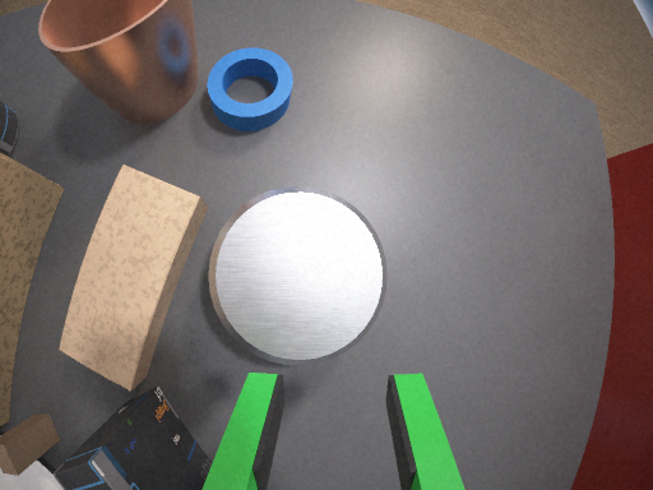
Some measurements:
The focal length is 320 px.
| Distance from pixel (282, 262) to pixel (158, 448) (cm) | 11.0 cm |
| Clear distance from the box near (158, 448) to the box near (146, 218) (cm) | 0.8 cm |
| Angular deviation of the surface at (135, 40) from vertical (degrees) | 1 degree |
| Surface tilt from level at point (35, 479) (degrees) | 1 degree |
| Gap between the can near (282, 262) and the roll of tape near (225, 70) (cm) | 4.6 cm |
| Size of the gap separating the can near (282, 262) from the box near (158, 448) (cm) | 6.2 cm |
